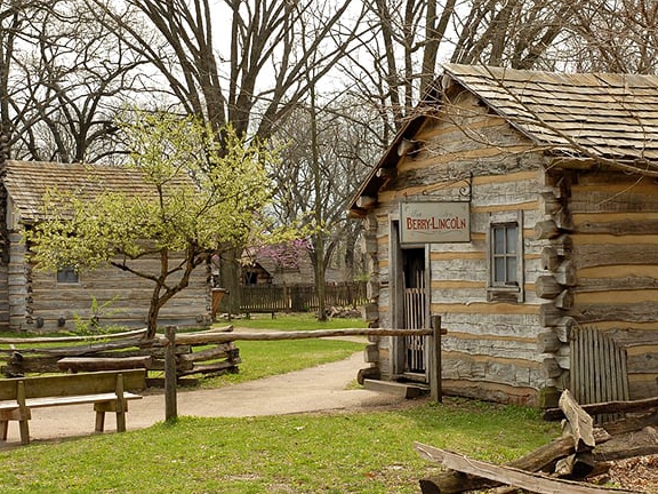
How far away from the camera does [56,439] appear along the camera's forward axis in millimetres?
12097

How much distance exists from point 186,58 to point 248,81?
7.24 feet

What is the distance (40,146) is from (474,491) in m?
47.6

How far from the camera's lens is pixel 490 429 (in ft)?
37.4

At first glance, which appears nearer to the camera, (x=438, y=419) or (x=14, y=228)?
(x=438, y=419)

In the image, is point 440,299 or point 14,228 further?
point 14,228

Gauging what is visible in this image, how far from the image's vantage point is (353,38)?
94.4 ft

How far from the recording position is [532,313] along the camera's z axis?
12.6 m

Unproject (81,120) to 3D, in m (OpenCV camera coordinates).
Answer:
(-11.04, -5.64, 43.40)

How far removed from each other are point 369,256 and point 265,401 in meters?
3.08

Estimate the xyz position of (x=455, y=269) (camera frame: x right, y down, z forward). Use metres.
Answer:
(1.83, 0.32, 14.01)

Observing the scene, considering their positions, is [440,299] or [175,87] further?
[175,87]

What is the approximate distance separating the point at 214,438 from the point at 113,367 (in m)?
6.13

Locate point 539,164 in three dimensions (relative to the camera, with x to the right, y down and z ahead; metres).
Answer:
(2.69, -1.06, 12.34)

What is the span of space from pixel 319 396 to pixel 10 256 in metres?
17.6

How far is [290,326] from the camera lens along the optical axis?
103 ft

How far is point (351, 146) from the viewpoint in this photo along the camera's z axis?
49.2 m

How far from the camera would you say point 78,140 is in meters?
43.5

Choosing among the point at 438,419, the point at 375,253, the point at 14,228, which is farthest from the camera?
the point at 14,228

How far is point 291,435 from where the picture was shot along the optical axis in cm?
1099

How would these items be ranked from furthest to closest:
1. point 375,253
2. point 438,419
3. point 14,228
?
point 14,228, point 375,253, point 438,419

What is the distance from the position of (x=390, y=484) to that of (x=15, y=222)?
22.8 meters

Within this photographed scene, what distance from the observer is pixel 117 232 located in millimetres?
17835
